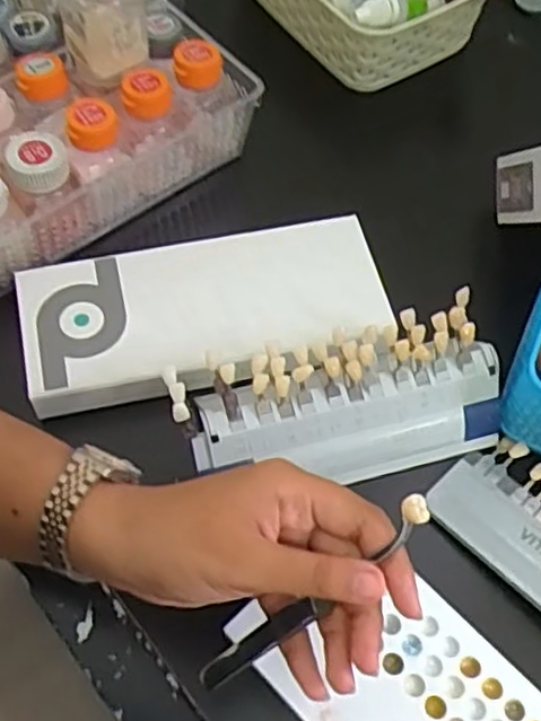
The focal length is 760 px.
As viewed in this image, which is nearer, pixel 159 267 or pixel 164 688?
pixel 164 688

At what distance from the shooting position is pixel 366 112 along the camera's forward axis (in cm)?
61.0

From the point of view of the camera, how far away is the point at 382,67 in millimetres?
568

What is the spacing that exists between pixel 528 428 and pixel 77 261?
0.925 feet

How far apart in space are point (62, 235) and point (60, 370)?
100 mm

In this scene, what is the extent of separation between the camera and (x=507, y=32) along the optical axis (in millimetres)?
620

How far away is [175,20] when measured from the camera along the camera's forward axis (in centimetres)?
52.6

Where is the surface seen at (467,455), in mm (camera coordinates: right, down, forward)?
(112, 54, 434)

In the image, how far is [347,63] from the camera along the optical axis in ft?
1.855

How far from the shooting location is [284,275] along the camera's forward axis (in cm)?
46.7

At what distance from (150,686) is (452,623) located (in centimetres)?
15.3

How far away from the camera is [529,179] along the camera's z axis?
18.67 inches

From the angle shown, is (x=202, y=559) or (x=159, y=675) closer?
(x=202, y=559)

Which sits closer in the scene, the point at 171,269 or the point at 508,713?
the point at 508,713

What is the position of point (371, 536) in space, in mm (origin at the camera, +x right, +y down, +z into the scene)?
(40, 71, 304)

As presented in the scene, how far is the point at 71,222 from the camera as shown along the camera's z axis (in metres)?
0.475

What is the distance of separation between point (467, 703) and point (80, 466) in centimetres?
21.6

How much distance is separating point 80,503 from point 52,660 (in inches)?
9.02

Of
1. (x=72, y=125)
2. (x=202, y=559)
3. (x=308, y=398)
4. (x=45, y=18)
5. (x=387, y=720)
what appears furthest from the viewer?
(x=45, y=18)

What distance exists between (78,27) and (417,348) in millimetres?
277

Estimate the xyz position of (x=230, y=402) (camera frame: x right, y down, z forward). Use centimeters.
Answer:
(-2.1, 2.2, 39.4)

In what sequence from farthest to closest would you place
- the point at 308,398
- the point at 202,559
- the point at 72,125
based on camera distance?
the point at 72,125
the point at 308,398
the point at 202,559

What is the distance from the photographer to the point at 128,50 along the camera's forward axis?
46.4 centimetres
